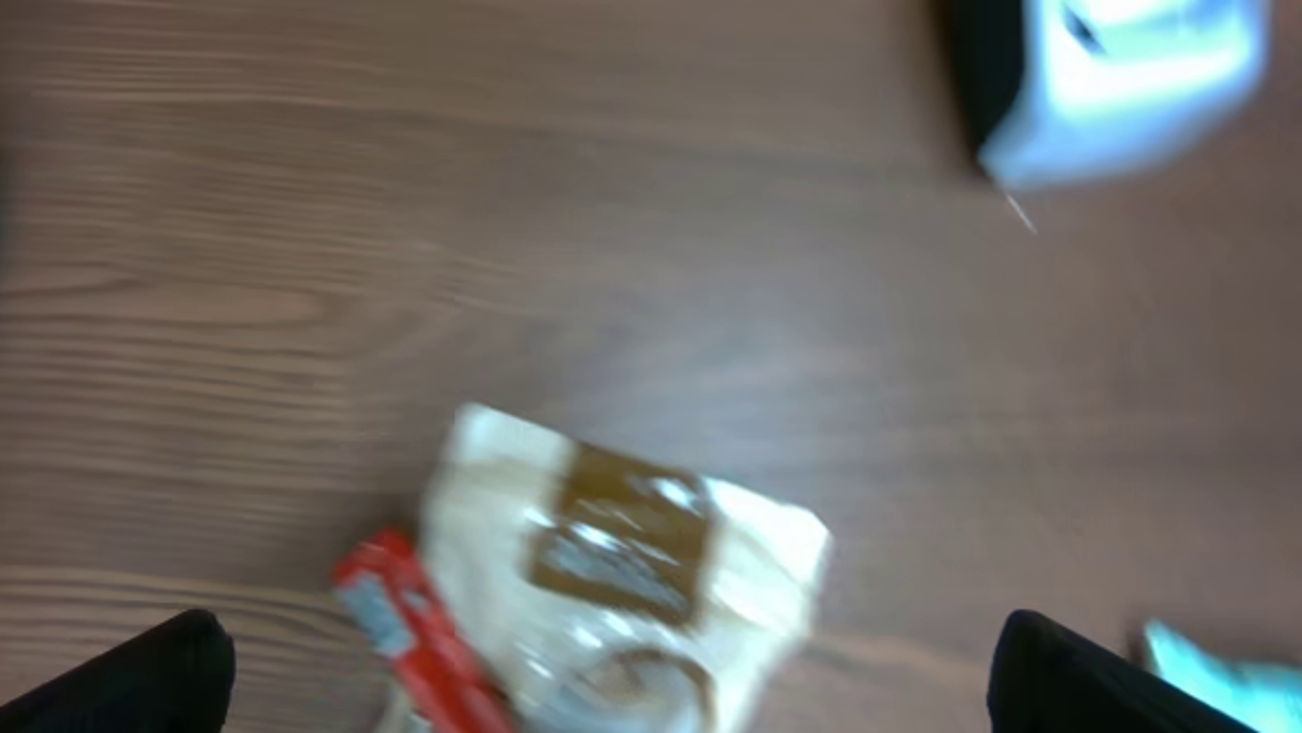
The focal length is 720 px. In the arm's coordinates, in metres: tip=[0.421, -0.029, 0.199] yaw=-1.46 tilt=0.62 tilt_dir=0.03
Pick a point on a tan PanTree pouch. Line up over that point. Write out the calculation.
Tan PanTree pouch: at (627, 575)
Spot straight below the gripper: (568, 565)
Error right in the picture ≈ 0.023 m
Error up in the picture ≈ -0.004 m
Picture right, in the arm's axes = (cos(yaw), sin(yaw)) = (cos(-1.46), sin(-1.46)) = (0.111, -0.994)
Picture up, in the arm's axes = (-sin(yaw), cos(yaw)) = (0.994, 0.111)
Move = error right × picture right + error up × picture up = 0.023 × (0.111, -0.994) + (-0.004) × (0.994, 0.111) = (-0.001, -0.023) m
New position = tip + move = (0.421, -0.029) + (-0.001, -0.023) = (0.420, -0.052) m
Distance to move = √((-0.001)² + (-0.023)²) = 0.023 m
Lined up before the move (within 0.02 m)? 0.023 ≥ 0.02, so no
